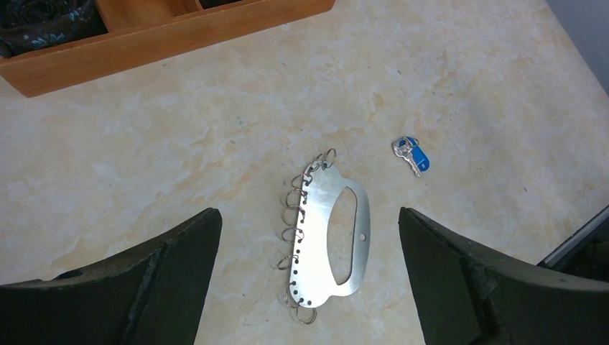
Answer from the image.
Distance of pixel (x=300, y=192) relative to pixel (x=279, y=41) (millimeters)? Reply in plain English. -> The estimated distance from pixel (x=300, y=192) to pixel (x=279, y=41) is 186 mm.
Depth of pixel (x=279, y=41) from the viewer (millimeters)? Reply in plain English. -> Relative to the camera, pixel (x=279, y=41) sits at a depth of 373 mm.
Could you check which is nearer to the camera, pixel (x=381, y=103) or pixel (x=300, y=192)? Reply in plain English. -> Depth-wise, of pixel (x=381, y=103) and pixel (x=300, y=192), the nearer is pixel (x=300, y=192).
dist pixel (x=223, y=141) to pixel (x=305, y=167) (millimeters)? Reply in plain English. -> In the real scene, pixel (x=223, y=141) and pixel (x=305, y=167) are separated by 91 mm, point to point.
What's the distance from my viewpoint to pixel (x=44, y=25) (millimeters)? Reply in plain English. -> In this image, the depth of pixel (x=44, y=25) is roughly 242 mm.
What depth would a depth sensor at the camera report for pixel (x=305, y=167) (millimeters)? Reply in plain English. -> Pixel (x=305, y=167) is at a depth of 340 mm.
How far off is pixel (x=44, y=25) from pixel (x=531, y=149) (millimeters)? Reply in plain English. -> The estimated distance from pixel (x=44, y=25) to pixel (x=531, y=149) is 575 mm.
